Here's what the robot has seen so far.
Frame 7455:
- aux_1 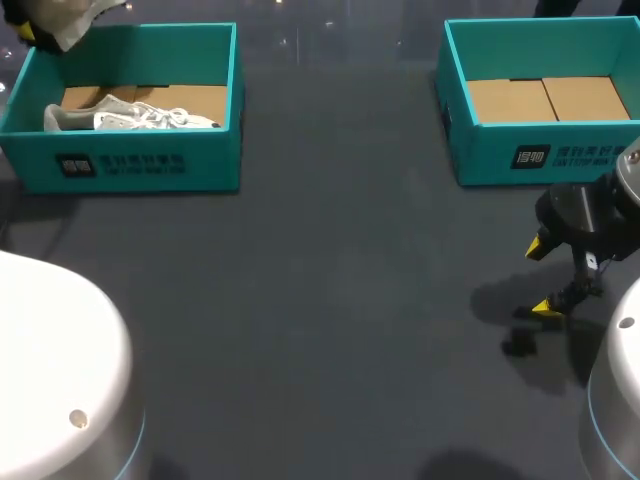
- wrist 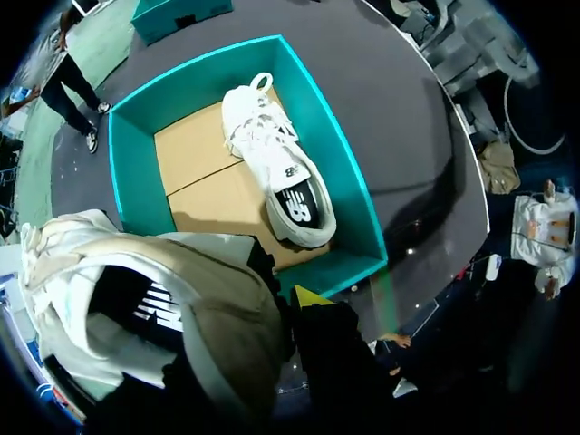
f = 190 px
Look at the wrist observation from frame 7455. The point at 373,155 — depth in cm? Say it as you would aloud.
thirty-six centimetres
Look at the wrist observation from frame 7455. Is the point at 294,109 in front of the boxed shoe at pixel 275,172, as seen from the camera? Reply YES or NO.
NO
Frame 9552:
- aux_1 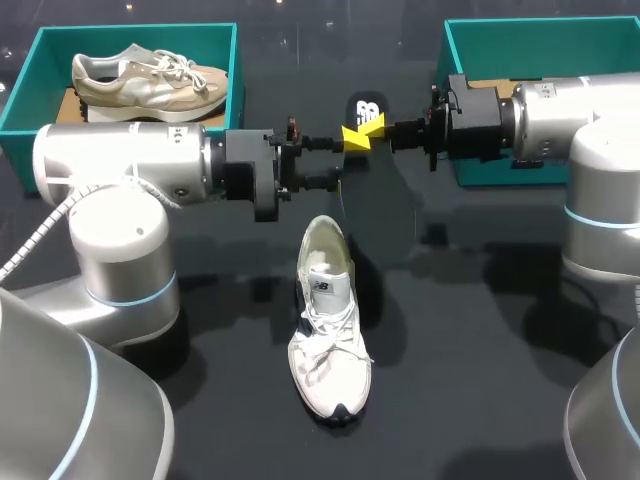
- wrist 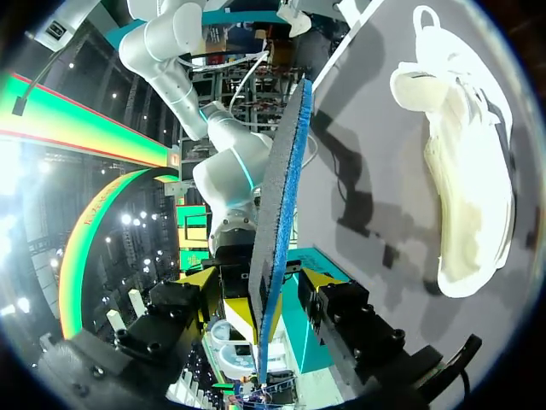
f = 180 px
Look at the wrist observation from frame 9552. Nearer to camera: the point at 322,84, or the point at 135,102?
the point at 322,84
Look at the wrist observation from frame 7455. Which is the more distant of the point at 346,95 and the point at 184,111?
the point at 346,95
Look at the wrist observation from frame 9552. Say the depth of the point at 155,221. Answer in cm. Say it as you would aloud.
five hundred thirty-three centimetres
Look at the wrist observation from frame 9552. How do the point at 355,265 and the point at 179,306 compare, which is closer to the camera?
the point at 179,306
